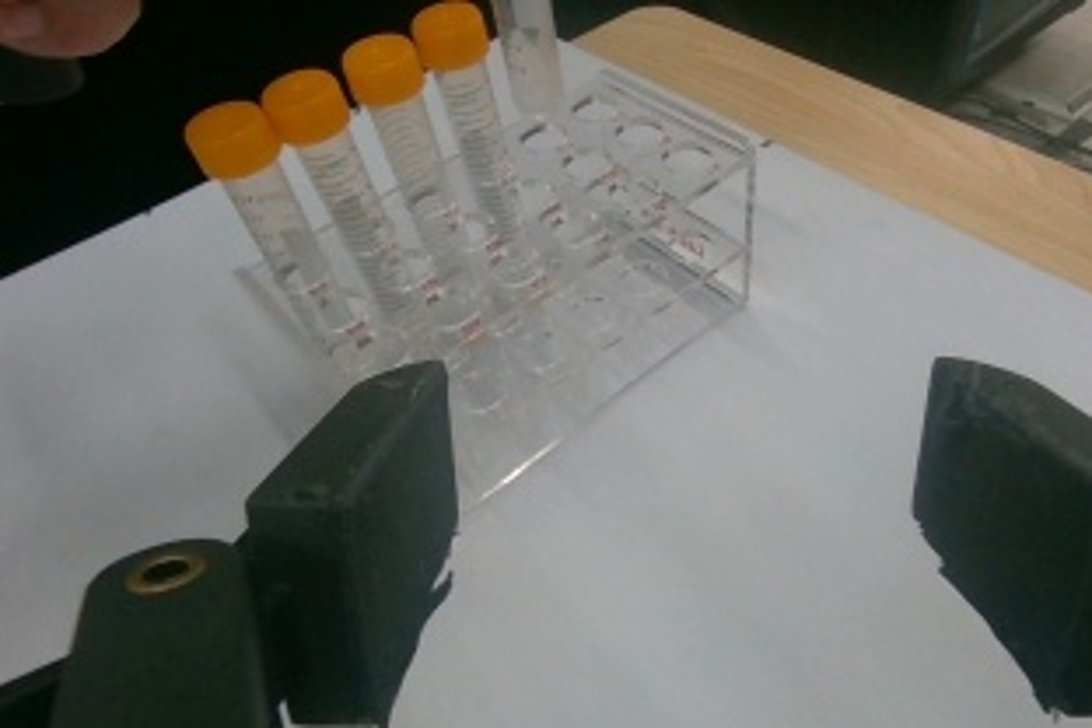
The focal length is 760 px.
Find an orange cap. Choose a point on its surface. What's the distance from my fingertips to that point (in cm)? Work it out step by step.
Where the fingertips would meet: at (693, 464), depth: about 11.2 cm
Orange cap: at (232, 145), depth: about 19.4 cm
Forward = object depth - fingertip depth = 19.4 - 11.2 = 8.2 cm
Right of the fingertips: about -11.2 cm
Down from the fingertips: about -7.7 cm
Straight-line distance = sqrt(forward^2 + right^2 + down^2) = sqrt(8.2^2 + (-11.2)^2 + (-7.7)^2) = 15.9 cm
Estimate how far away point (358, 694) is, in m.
0.072
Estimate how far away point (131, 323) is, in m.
0.336
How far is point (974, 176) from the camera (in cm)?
37.8
